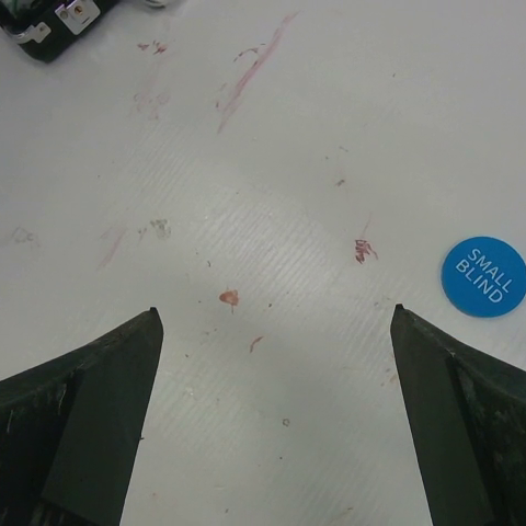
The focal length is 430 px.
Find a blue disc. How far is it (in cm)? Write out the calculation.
Position in the image: (483, 271)
Endpoints: (484, 237), (484, 317)
Size in the image = 317 − 237 = 80 px
Actual size ≈ 5.0 cm
Depth = focal length × actual size ÷ size in the image = 430 × 5.0 ÷ 80 = 26.9 cm
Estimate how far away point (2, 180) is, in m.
0.332
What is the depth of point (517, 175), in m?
0.276
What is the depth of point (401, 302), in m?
0.268
